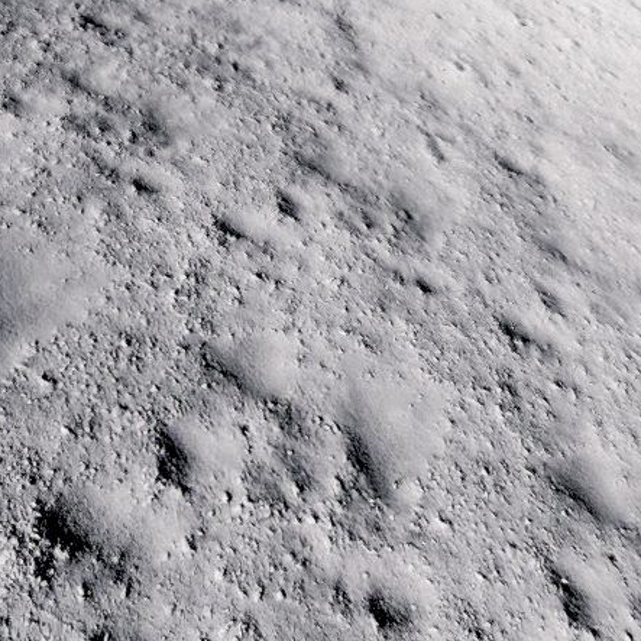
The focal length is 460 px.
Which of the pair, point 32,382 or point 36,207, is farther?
point 36,207

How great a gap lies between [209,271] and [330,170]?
313cm

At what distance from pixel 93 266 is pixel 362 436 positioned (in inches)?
142

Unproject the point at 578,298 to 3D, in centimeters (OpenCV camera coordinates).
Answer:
(388, -29, 737)

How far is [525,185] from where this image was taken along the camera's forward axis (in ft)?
29.7

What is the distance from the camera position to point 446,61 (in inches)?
458

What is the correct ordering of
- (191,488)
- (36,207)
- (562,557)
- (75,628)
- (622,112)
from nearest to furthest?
(75,628) < (191,488) < (562,557) < (36,207) < (622,112)

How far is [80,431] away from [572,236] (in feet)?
26.8

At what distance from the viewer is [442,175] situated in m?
8.53

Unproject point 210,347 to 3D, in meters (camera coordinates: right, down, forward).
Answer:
(-1.23, 0.32, 5.06)

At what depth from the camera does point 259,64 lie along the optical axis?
9473 millimetres

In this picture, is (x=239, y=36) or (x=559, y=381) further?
(x=239, y=36)

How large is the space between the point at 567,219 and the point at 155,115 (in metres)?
7.20

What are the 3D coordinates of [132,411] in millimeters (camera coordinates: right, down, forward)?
(-1828, 890, 4304)

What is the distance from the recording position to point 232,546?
12.5 feet

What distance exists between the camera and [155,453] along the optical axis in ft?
13.5

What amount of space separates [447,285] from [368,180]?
7.75ft

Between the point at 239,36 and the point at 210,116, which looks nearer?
the point at 210,116

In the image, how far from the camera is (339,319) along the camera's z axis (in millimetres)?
5830

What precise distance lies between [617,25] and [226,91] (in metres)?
12.4

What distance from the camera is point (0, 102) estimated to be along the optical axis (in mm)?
6586

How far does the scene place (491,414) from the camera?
5.57 meters

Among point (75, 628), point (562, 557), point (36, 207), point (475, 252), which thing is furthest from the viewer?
point (475, 252)
